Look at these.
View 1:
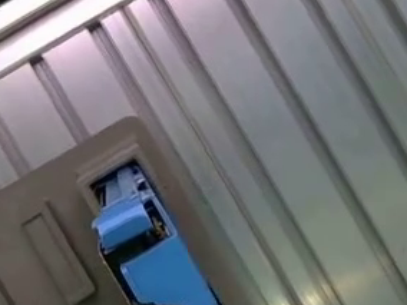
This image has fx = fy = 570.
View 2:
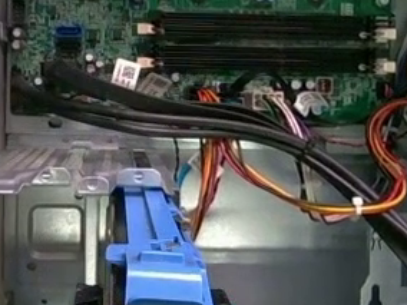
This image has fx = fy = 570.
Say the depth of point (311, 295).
Depth: 40.6 centimetres.
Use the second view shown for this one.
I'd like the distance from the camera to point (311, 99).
It's roughly 36.2 centimetres from the lens.
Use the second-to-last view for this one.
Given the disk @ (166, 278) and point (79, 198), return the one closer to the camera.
The closer one is the disk @ (166, 278).
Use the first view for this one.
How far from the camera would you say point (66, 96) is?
32.6 centimetres or so.
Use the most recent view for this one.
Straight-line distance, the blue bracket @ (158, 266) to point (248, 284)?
27.8 centimetres or so.
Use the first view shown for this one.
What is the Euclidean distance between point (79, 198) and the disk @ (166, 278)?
The distance is about 15.3 centimetres.
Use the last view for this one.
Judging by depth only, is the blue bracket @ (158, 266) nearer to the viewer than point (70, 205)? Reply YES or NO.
YES.
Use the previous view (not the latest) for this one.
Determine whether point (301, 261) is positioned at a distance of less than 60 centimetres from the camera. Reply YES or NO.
YES.
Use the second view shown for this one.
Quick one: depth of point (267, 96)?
34.5 centimetres from the camera.
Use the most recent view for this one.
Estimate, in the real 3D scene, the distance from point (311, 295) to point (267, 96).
approx 14.6 centimetres
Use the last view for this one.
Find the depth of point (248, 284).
Depth: 39.8 centimetres.
